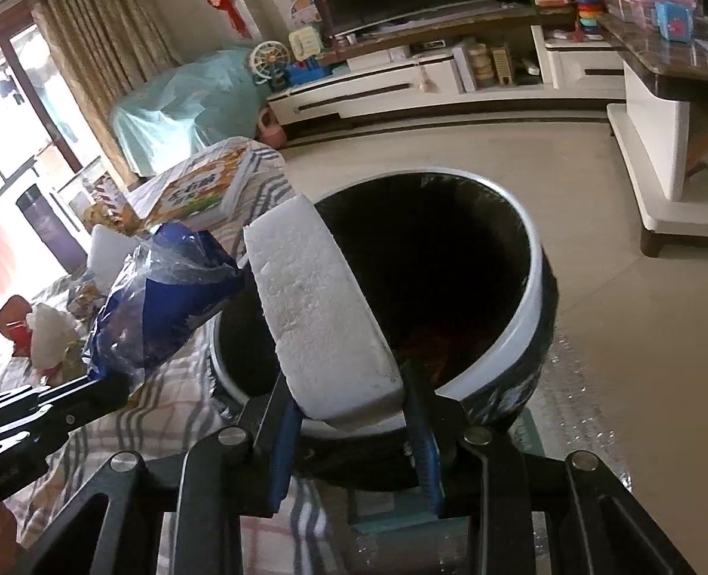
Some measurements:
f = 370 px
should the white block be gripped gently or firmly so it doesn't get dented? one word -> Gently
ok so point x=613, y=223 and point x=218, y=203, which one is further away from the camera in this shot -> point x=613, y=223
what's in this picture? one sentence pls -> A gripper holds a white foam-like block by an open bin with a black liner in a living room, with a plaid cloth covered in clutter on the left and a TV cabinet in the background.
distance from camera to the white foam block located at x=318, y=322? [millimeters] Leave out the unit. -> 103
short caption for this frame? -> Gripper holding white block over bin
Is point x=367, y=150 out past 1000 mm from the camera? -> Yes
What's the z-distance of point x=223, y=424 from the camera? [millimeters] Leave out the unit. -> 193
